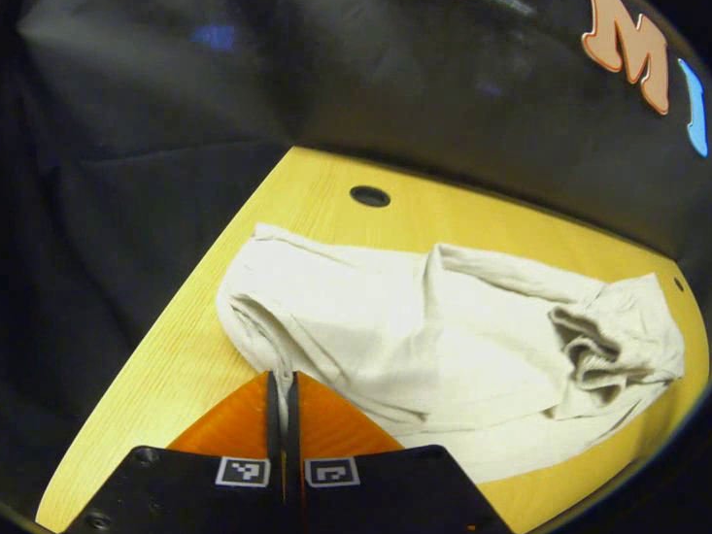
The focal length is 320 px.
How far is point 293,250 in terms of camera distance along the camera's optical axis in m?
0.288

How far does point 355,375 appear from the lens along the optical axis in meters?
0.199

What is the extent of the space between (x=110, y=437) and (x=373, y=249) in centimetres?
29.5

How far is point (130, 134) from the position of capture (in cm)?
33.8

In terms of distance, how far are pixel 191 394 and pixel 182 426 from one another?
0.028 m

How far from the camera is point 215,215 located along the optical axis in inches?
20.35

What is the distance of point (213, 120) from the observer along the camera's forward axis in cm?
39.4

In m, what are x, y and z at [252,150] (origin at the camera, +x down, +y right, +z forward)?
(-0.221, -0.168, 0.465)

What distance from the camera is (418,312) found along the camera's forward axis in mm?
256

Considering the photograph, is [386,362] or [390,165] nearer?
[386,362]

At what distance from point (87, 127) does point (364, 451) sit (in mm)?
542

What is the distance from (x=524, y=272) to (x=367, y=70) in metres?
0.355

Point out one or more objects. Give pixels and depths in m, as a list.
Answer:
- pale trousers (444, 333): 0.243 m

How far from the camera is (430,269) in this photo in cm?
27.9

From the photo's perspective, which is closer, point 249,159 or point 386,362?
point 386,362

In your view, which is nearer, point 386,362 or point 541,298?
point 386,362

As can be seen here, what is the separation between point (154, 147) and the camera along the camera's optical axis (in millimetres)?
375

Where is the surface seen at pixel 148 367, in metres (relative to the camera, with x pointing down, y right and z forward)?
(0.087, -0.142, 0.176)
